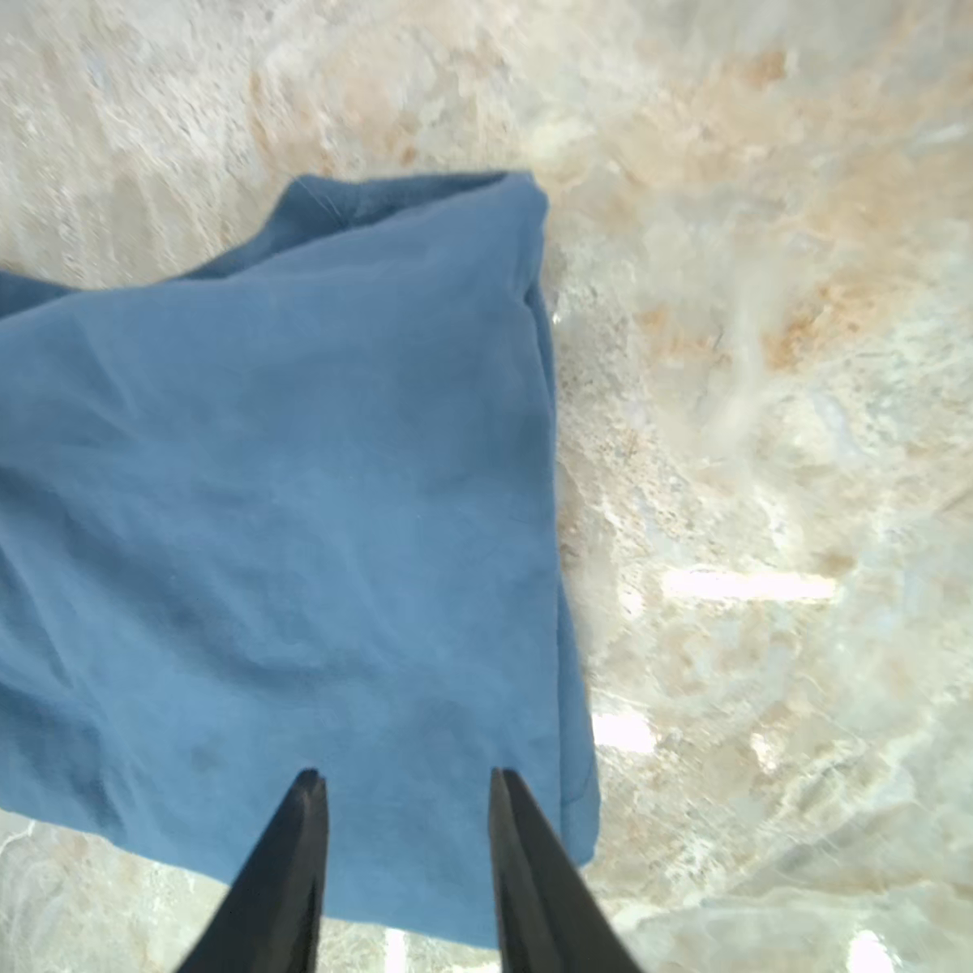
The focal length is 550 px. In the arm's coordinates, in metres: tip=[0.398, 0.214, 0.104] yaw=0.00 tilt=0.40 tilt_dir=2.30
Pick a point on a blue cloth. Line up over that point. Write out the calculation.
Blue cloth: pixel (231, 468)
Where the gripper would land: (493, 622)
Error right in the picture ≈ -0.081 m
Error up in the picture ≈ 0.042 m
Picture right, in the arm's axes = (cos(yaw), sin(yaw)) = (cos(0.00), sin(0.00)) = (1.000, 0.000)
Picture up, in the arm's axes = (-sin(yaw), cos(yaw)) = (0.000, 1.000)
Move = error right × picture right + error up × picture up = -0.081 × (1.000, 0.000) + 0.042 × (0.000, 1.000) = (-0.081, 0.042) m
Goal = tip + move = (0.398, 0.214) + (-0.081, 0.042) = (0.317, 0.256) m
Length of the move = √((-0.081)² + 0.042²) = 0.091 m
Lined up before the move (within 0.02 m)? 0.091 ≥ 0.02, so no
